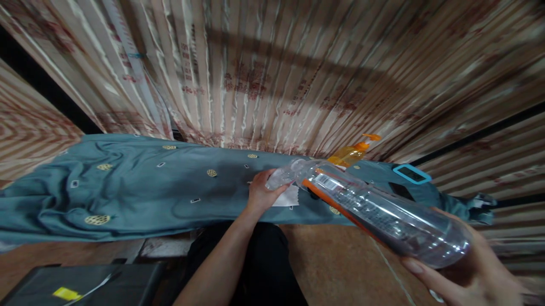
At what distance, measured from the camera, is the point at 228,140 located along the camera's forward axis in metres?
0.985

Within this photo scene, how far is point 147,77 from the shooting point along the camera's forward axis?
646 millimetres

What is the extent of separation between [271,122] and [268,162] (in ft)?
1.502

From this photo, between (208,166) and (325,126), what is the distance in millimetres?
792

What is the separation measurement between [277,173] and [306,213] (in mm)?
216

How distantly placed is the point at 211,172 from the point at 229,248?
0.289m

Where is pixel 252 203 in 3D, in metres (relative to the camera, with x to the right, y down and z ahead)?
(-0.034, 0.134, 0.289)

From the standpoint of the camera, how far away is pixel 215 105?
0.805 meters

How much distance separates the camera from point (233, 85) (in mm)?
713

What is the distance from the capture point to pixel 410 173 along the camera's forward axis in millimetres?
749

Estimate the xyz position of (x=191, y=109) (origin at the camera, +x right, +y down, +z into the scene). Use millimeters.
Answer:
(-443, -359, 788)

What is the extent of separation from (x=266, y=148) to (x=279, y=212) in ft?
2.240

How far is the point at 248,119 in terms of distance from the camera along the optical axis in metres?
0.890

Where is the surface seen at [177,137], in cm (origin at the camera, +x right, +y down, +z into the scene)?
(-69.1, -19.4, 104.5)

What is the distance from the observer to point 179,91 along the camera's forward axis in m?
0.716

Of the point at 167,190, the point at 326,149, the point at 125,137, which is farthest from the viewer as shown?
the point at 326,149

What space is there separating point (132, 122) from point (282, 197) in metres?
1.176

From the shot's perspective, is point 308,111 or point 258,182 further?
point 308,111

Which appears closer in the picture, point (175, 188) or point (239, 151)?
point (175, 188)

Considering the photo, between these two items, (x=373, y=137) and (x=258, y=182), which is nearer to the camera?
(x=258, y=182)

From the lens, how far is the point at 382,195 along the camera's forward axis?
0.180 m

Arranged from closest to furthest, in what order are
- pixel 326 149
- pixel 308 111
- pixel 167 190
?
pixel 167 190 < pixel 308 111 < pixel 326 149

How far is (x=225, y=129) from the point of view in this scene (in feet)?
3.069
